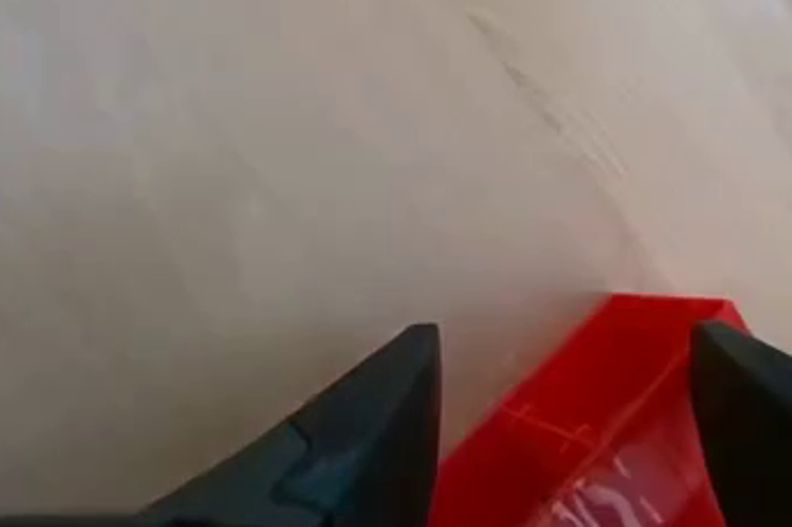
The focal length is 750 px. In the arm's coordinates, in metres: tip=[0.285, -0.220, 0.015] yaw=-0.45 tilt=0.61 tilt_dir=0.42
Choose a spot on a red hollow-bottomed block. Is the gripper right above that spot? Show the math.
Red hollow-bottomed block: pixel (572, 484)
Spot straight below the gripper: (489, 346)
Offset right in the picture ≈ -0.001 m
Offset up in the picture ≈ -0.017 m
Picture right, in the arm's axes = (cos(yaw), sin(yaw)) = (cos(-0.45), sin(-0.45)) = (0.900, -0.435)
Picture up, in the arm's axes = (-sin(yaw), cos(yaw)) = (0.435, 0.900)
Move = offset right * picture right + offset up * picture up = -0.001 * (0.900, -0.435) + (-0.017) * (0.435, 0.900) = (-0.008, -0.015) m
Goal = tip + move = (0.285, -0.220) + (-0.008, -0.015) = (0.277, -0.235) m
Distance to move = sqrt((-0.008)^2 + (-0.015)^2) = 0.017 m
Lined up (within 0.02 m)? 0.017 < 0.02, so yes
